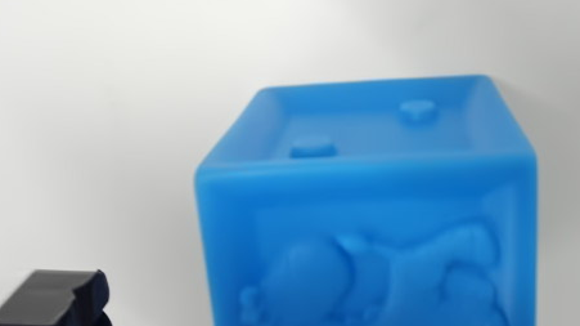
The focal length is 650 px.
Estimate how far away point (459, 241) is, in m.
0.11
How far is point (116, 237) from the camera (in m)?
0.16
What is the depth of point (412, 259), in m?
0.11
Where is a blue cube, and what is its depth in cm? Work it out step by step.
Position in the image: (369, 208)
Edges: (205, 251), (535, 251)
Size in the image = 535 − 205 = 330 px
Real size ≈ 5.4 cm
Distance from the camera = focal length × real size ÷ size in the image = 650 × 5.4 ÷ 330 = 10.6 cm
